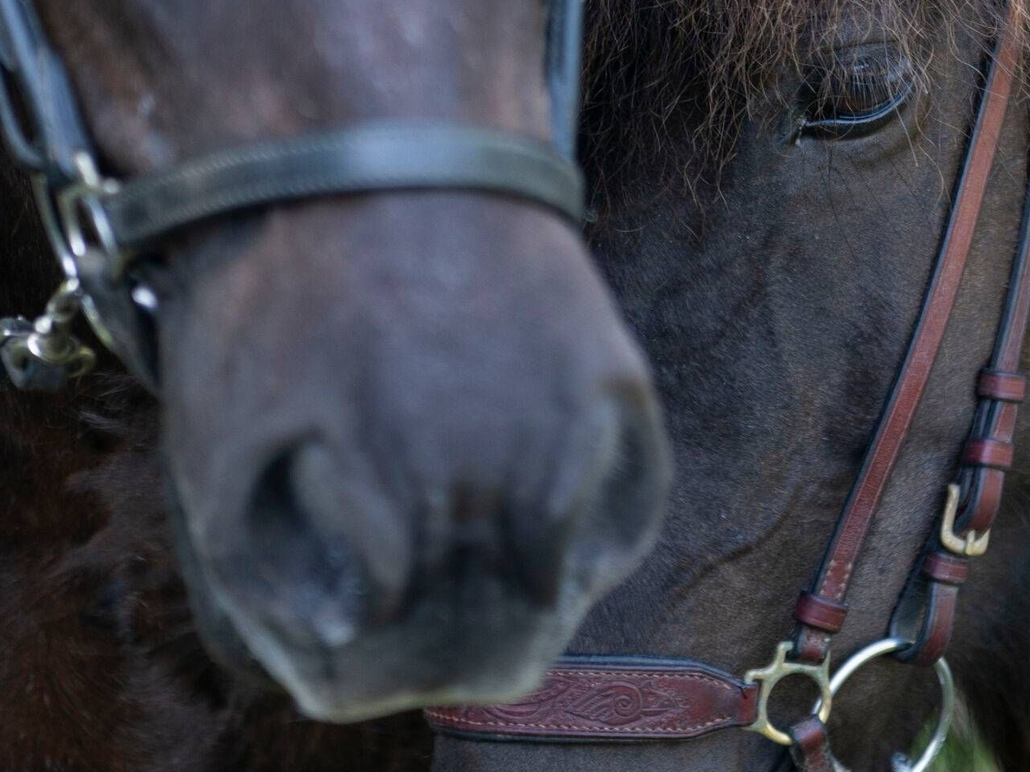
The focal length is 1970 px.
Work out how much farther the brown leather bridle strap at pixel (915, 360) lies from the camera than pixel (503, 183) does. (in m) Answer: Depth difference is 0.176 metres.
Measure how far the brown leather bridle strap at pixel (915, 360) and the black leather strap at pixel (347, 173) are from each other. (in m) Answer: roughly 0.263 metres
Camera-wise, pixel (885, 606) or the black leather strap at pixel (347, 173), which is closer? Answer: That's the black leather strap at pixel (347, 173).
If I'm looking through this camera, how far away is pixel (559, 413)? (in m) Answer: I'd estimate 0.507 metres.
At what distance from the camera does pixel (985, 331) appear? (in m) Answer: Around 0.726 metres.
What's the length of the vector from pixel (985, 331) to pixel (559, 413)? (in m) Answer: Straight line: 0.265 metres.
